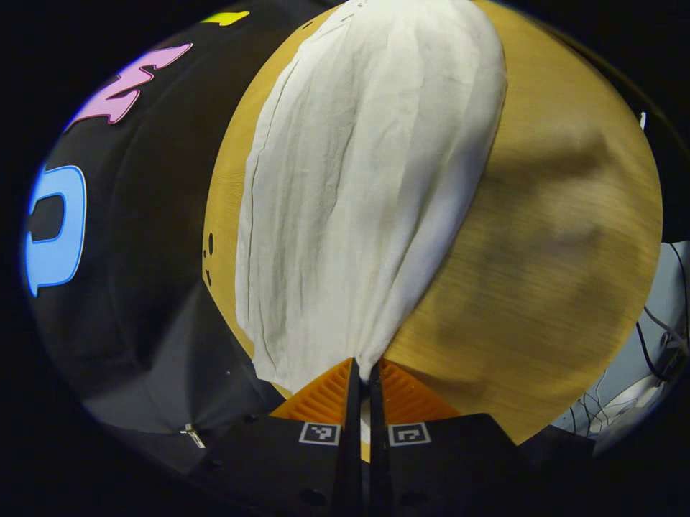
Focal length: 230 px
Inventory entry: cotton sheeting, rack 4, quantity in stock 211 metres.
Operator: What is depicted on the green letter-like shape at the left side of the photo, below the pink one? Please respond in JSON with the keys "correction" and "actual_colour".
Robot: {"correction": "The letter-like shape below the pink one is not green.", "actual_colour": "blue"}
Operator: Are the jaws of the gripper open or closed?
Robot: Closed, or very nearly so.
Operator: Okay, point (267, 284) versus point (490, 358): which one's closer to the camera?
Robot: point (490, 358)
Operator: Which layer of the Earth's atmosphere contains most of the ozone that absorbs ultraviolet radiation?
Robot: The stratosphere contains most of the ozone that absorbs ultraviolet radiation.
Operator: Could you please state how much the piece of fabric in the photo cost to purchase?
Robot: The purchase price of the fabric cannot be determined from the photo.
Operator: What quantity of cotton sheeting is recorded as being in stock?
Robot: 211 metres
